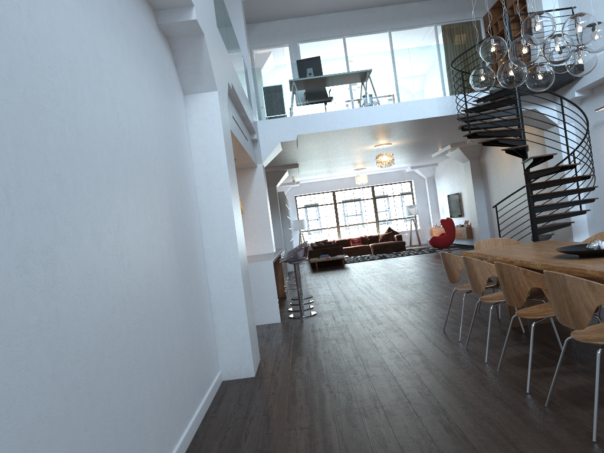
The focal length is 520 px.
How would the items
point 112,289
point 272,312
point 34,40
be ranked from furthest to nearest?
point 272,312 > point 112,289 > point 34,40

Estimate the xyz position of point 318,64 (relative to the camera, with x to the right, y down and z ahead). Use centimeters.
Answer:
(31, -305, 987)

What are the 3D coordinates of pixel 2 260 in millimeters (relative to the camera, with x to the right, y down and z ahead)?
(-877, 99, 1532)

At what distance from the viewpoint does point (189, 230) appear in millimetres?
4104

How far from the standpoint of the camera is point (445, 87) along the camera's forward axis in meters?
9.87

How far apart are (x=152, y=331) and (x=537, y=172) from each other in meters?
7.33

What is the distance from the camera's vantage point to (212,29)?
479 centimetres

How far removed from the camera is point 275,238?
15008 millimetres

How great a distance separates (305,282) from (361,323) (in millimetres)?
5602

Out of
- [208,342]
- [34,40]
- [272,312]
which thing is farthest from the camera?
[272,312]

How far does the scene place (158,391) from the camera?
2.83 meters

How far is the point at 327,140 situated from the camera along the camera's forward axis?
10.9 metres

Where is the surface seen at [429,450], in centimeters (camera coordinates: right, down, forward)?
(67, 118, 275)

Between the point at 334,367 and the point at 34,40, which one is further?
the point at 334,367

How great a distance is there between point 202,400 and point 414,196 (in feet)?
58.6

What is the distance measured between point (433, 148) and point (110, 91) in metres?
13.1

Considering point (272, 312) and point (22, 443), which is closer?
point (22, 443)

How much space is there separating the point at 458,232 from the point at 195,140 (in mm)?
13285

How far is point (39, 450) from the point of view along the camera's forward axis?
1.59 metres

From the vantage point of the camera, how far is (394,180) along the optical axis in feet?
67.3

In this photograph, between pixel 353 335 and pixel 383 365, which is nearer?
pixel 383 365

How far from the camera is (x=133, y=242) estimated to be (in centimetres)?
272

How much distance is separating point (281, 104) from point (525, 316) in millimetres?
7198
